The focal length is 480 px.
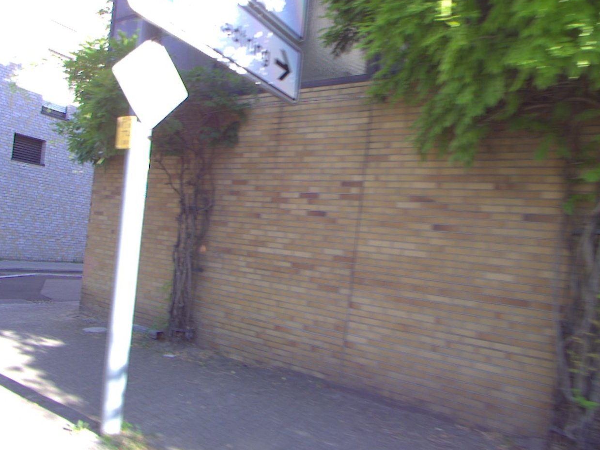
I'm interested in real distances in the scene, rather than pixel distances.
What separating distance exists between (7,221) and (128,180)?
10.5 m

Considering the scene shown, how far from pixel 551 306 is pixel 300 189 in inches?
101

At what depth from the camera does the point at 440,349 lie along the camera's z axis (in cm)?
404

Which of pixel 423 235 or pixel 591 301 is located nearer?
pixel 591 301

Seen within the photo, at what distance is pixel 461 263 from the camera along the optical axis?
4020 millimetres

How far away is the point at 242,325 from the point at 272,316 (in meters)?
0.43

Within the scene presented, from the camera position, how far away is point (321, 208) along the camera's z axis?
191 inches

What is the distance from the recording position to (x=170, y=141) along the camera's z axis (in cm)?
579

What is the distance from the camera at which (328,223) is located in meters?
4.81

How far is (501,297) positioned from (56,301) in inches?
325

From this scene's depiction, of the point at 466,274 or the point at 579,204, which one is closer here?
the point at 579,204

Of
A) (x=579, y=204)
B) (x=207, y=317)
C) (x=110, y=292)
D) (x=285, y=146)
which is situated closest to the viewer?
(x=579, y=204)

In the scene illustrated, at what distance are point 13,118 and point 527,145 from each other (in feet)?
50.6

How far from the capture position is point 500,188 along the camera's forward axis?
12.9 ft

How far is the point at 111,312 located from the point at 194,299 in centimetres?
162

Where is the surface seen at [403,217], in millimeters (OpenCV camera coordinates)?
(941, -63, 4365)

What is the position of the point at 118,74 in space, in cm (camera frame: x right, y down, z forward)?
(-107, -85, 289)

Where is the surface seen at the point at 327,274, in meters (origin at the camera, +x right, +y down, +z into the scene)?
(0.28, 0.48, 4.73)

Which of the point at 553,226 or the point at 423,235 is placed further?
the point at 423,235

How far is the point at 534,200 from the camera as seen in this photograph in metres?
3.79

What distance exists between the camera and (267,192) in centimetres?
529

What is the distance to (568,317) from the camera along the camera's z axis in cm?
348

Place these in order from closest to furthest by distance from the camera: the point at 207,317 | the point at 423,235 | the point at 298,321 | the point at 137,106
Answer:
the point at 137,106 → the point at 423,235 → the point at 298,321 → the point at 207,317
